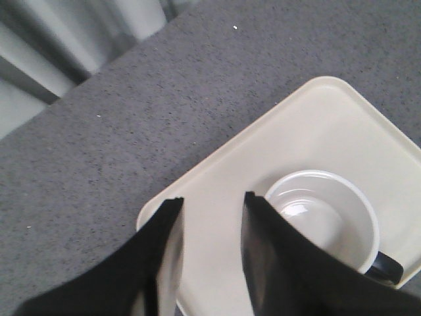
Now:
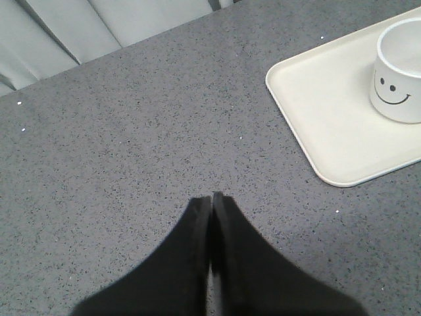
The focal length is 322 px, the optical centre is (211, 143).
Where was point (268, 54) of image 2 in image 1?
[133, 178]
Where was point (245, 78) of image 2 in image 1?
[110, 224]
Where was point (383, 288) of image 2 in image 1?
out of view
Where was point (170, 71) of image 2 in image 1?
[4, 224]
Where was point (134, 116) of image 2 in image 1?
out of view
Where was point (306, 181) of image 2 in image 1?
out of view
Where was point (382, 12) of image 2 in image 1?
[256, 96]
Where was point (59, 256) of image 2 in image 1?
out of view
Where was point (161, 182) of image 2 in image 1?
out of view
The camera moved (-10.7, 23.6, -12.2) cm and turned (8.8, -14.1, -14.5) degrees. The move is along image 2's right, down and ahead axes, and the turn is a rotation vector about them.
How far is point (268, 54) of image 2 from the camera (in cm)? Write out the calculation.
In image 1: (133, 178)
Lens distortion: small
With the camera's turn undone = (133, 178) rotated by (-8.8, 14.1, 14.5) degrees = (200, 216)
Parallax in y = 216 − 54 = 162 px
Pixels from centre = 216 − 143 = 73 px
Depth = (focal length × move down − pixels from centre × move ahead) / parallax = (322 × 23.6 − 73 × (-12.2)) / 162 = (7599.2 − (-890.6)) / 162 = 8489.8 / 162 = 52.4 cm
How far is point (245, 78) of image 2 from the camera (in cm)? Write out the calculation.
In image 1: (110, 224)
Lens distortion: small
With the camera's turn undone = (110, 224) rotated by (-8.8, 14.1, 14.5) degrees = (166, 254)
Parallax in y = 254 − 78 = 176 px
Pixels from centre = 254 − 143 = 111 px
Depth = (focal length × move down − pixels from centre × move ahead) / parallax = (322 × 23.6 − 111 × (-12.2)) / 176 = (7599.2 − (-1354.2)) / 176 = 8953.4 / 176 = 50.9 cm
